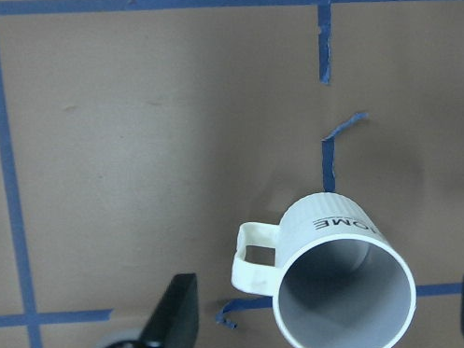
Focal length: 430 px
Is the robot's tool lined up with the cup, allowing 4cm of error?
Nope
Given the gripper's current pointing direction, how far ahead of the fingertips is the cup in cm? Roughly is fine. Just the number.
16
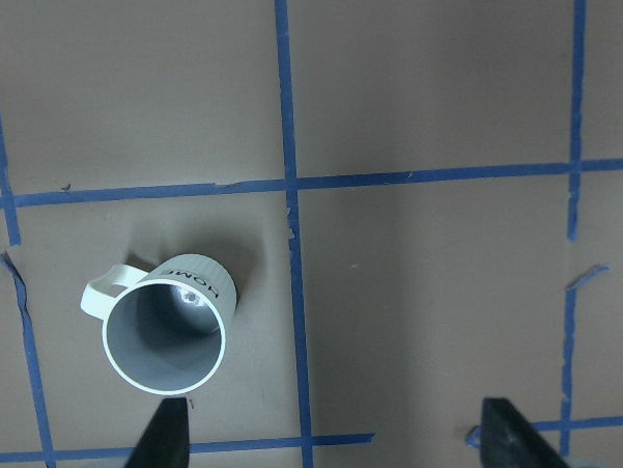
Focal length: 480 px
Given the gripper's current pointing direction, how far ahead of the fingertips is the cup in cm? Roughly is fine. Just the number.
25
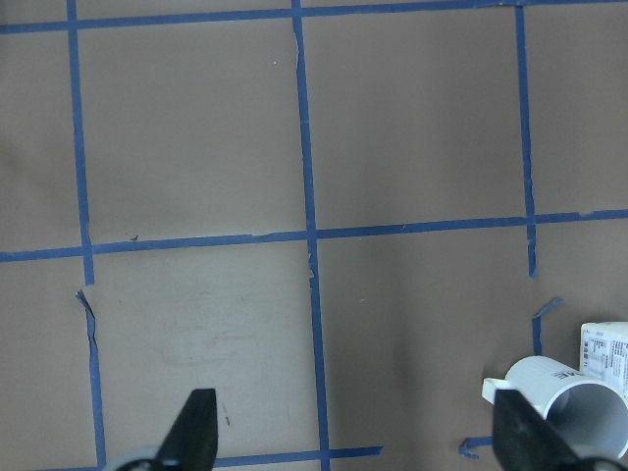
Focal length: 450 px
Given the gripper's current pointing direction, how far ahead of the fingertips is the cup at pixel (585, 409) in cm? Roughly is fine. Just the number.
29
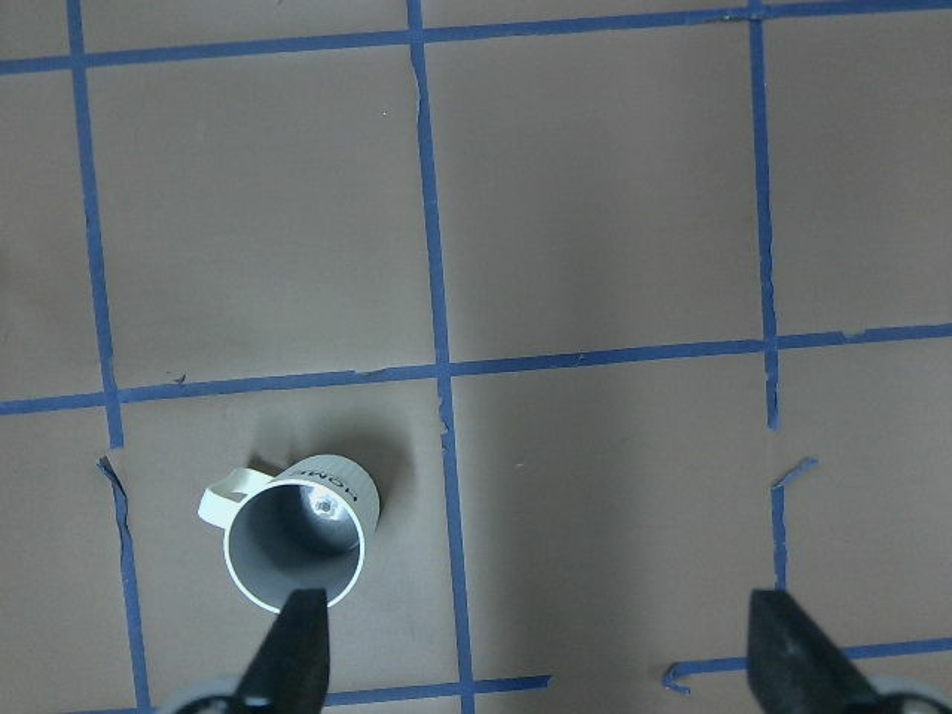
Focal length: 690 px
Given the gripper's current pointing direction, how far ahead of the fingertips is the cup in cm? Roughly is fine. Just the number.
33
